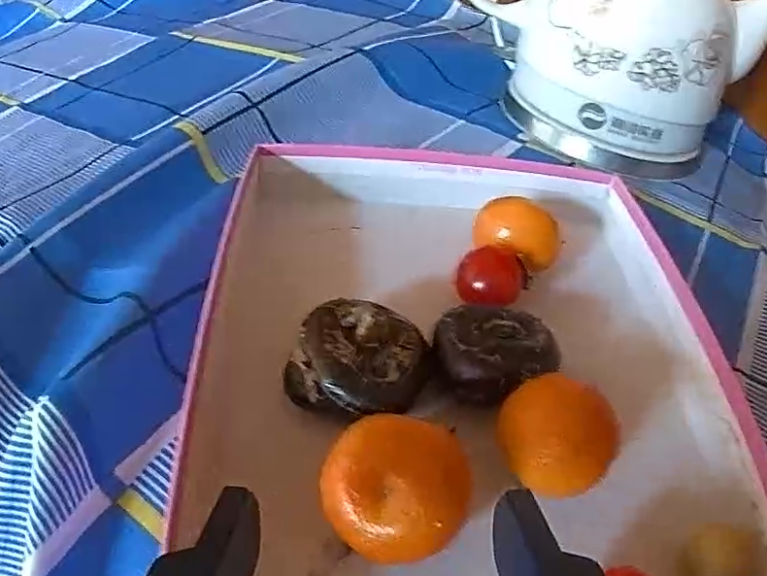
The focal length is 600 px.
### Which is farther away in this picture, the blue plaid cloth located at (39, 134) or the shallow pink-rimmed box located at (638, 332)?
That would be the blue plaid cloth.

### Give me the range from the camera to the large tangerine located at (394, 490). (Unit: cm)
14.8 cm from the camera.

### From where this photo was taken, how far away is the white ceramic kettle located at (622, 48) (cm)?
It's about 30.0 cm away.

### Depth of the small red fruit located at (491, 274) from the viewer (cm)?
Around 23.3 cm.

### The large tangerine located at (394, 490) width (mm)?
Around 41 mm, I'd say.

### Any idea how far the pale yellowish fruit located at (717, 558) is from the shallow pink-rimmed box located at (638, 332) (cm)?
Best guess: 11.6 cm.

